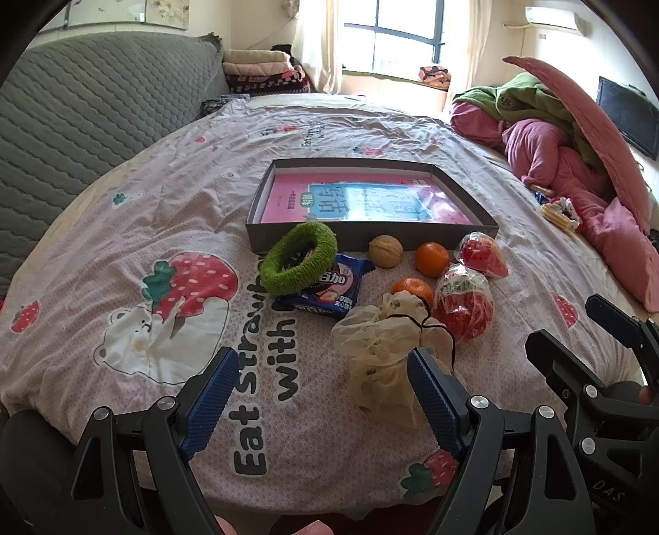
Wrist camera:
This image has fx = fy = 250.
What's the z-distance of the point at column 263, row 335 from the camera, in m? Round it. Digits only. 0.20
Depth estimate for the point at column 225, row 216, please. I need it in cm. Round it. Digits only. 33
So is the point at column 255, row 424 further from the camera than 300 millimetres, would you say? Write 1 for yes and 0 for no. 0
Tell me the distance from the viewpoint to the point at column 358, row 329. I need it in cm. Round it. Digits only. 16
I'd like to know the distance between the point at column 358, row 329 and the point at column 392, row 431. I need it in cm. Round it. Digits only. 8
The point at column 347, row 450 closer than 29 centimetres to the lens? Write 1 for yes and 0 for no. 1
